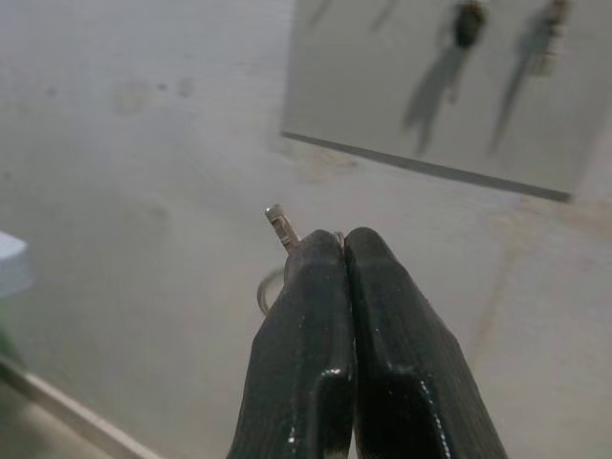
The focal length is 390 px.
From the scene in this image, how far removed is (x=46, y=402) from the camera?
0.937 meters

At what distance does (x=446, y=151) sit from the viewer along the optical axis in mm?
355

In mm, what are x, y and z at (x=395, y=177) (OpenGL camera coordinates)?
(89, 50, -387)

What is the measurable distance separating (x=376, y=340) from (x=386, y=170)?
1.127ft

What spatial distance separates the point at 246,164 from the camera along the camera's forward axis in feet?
1.523

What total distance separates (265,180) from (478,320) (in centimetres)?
27.8

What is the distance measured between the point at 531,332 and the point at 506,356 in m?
0.038

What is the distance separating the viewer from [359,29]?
1.163 feet

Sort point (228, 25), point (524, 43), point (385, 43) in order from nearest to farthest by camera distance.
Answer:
1. point (524, 43)
2. point (385, 43)
3. point (228, 25)

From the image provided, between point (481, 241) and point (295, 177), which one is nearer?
point (481, 241)

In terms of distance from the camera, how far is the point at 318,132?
40.8cm

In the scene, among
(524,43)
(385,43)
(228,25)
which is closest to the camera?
(524,43)

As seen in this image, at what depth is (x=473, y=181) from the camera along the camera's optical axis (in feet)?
1.163

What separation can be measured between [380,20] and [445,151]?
0.130 metres

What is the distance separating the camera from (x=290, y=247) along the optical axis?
0.355ft

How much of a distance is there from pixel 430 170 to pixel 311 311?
0.334m

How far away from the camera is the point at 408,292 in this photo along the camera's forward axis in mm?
69

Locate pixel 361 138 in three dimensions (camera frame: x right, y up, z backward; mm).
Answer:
(56, 89, -388)

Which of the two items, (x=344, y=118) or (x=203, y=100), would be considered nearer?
(x=344, y=118)

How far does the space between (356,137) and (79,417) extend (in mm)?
921

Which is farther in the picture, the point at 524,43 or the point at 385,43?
the point at 385,43

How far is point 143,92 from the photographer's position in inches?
19.80

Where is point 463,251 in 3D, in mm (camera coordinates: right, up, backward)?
(155, -23, -381)
